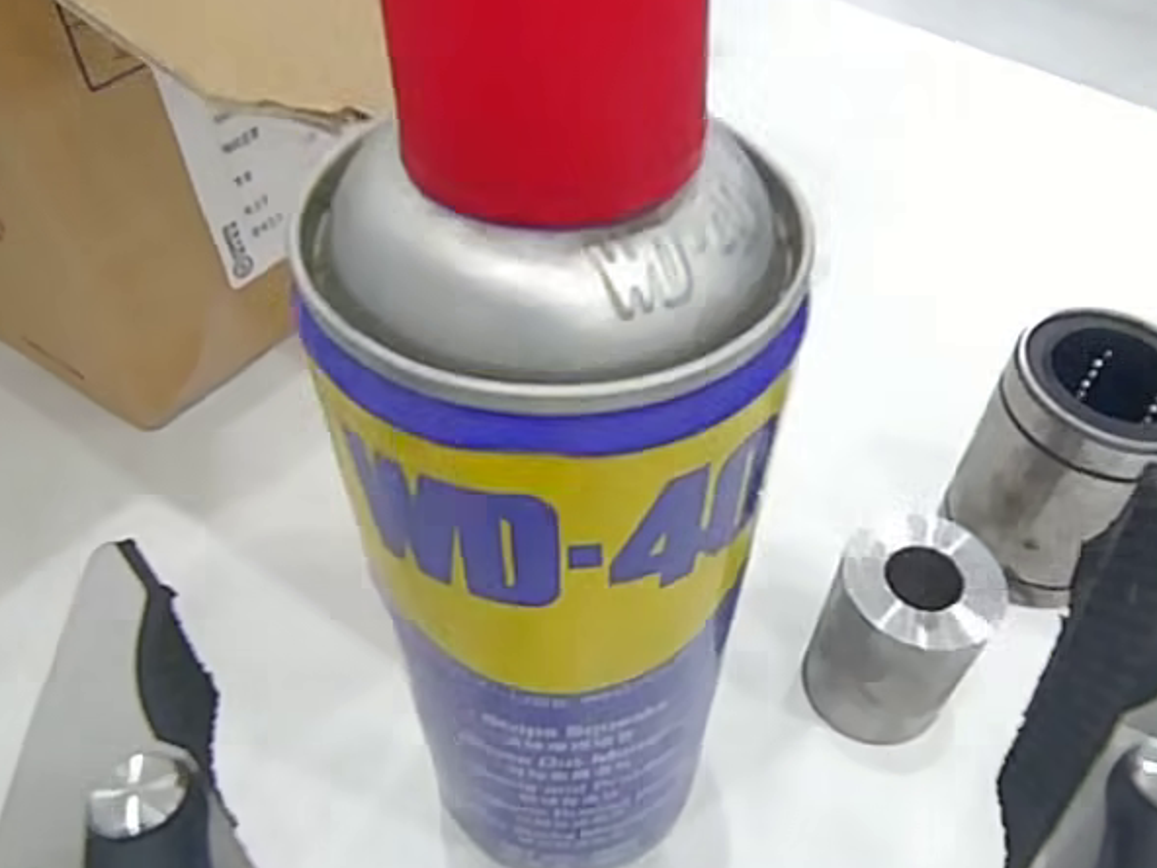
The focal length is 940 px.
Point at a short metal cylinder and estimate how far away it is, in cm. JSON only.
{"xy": [917, 593], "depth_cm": 21.8}
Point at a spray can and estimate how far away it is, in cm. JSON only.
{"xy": [554, 286], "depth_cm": 9.2}
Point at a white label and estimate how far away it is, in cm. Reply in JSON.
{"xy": [249, 163], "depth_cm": 27.0}
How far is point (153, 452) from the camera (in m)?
0.288
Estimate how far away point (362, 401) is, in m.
0.100
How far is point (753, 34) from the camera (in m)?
0.483
